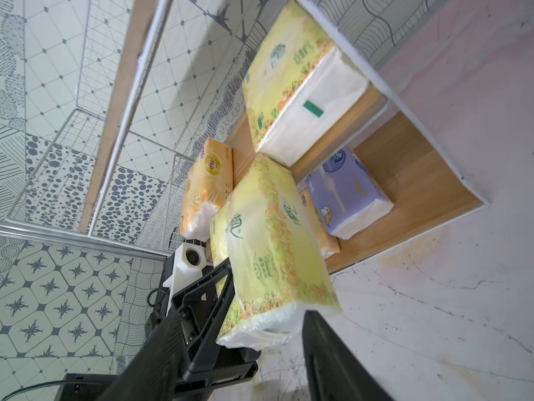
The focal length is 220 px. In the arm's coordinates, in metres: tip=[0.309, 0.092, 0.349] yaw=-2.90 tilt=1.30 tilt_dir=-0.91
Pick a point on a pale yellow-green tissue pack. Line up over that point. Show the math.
Pale yellow-green tissue pack: at (279, 272)
Spot straight below the gripper: (491, 351)
Gap right in the picture ≈ -0.006 m
Gap up in the picture ≈ 0.027 m
Picture right, in the arm's axes = (cos(yaw), sin(yaw)) = (cos(-2.90), sin(-2.90)) = (-0.971, -0.239)
Picture up, in the arm's axes = (-sin(yaw), cos(yaw)) = (0.239, -0.971)
Move = gap right · picture right + gap up · picture up = -0.006 · (-0.971, -0.239) + 0.027 · (0.239, -0.971) = (0.012, -0.025) m
New position = tip + move = (0.309, 0.092) + (0.012, -0.025) = (0.321, 0.067) m
Length of the move = √(0.012² + (-0.025)²) = 0.028 m
Lined up already (within 0.02 m)? 0.028 ≥ 0.02, so no
